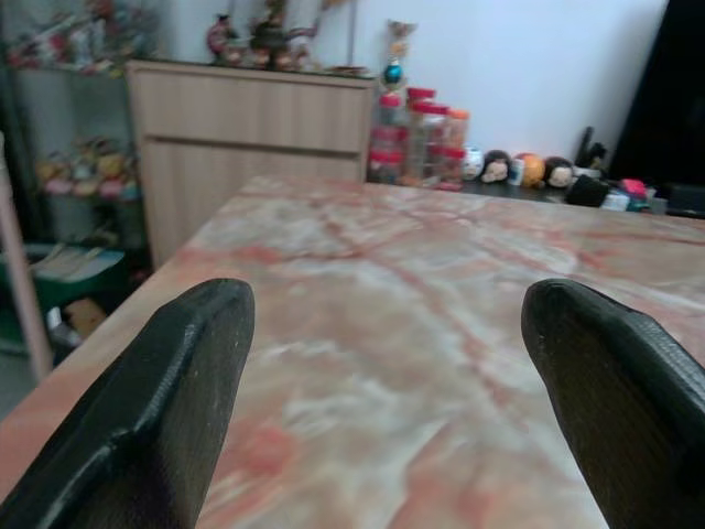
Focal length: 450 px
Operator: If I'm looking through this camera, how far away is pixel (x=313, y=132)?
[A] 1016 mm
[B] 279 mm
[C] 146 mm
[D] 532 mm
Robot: A
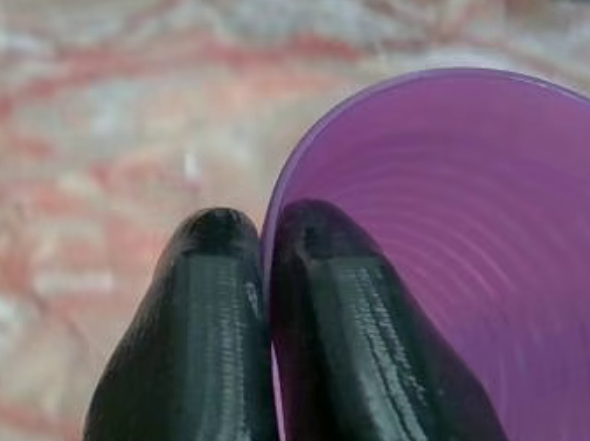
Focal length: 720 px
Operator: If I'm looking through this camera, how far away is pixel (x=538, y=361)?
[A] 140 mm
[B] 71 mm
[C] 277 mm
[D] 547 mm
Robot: A
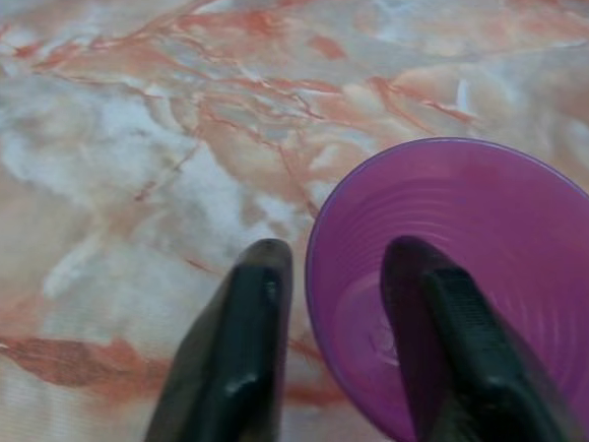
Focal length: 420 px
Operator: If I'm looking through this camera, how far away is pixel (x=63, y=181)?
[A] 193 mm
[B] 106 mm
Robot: A
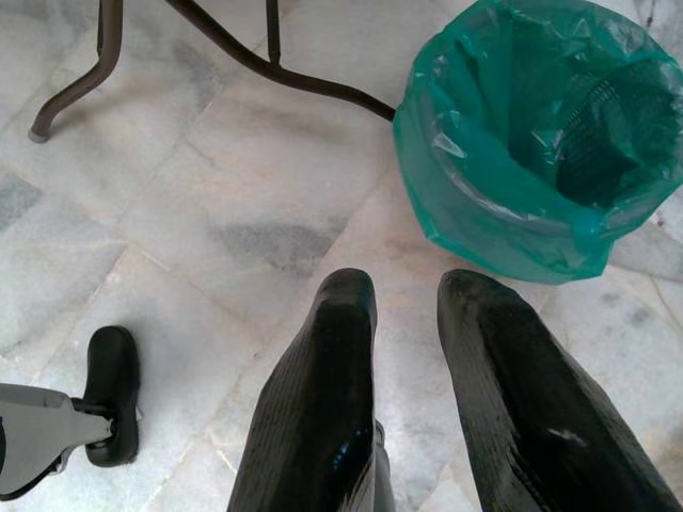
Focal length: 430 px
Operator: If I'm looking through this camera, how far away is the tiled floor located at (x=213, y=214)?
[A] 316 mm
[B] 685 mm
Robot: B
